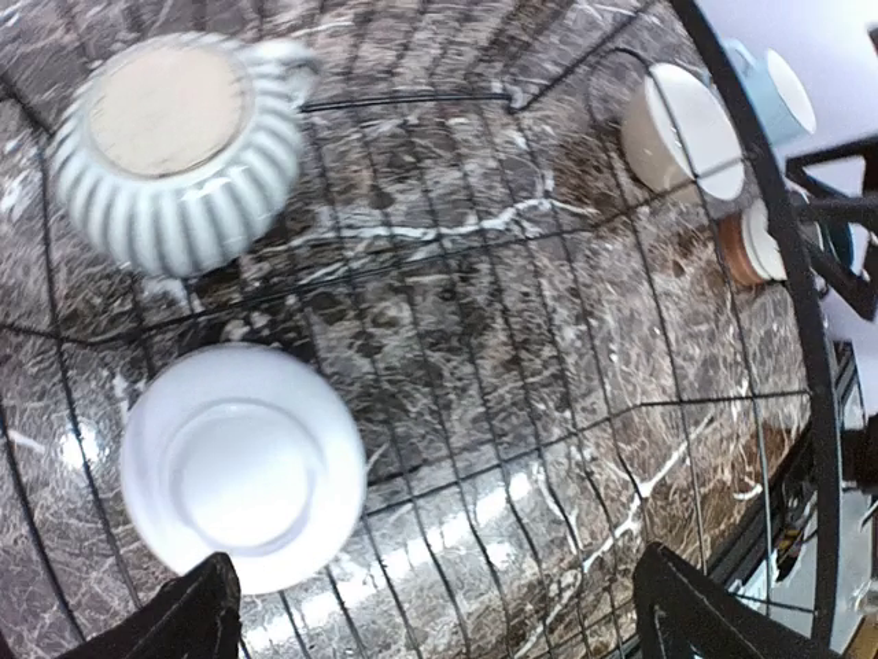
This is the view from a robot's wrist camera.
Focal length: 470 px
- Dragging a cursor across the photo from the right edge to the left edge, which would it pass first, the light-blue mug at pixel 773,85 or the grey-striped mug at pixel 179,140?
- the light-blue mug
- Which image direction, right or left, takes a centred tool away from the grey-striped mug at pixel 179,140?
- right
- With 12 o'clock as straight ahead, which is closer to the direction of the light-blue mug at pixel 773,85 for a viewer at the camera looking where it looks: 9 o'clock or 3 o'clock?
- 3 o'clock
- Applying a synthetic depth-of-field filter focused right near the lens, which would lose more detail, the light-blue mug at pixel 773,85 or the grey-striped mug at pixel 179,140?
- the light-blue mug
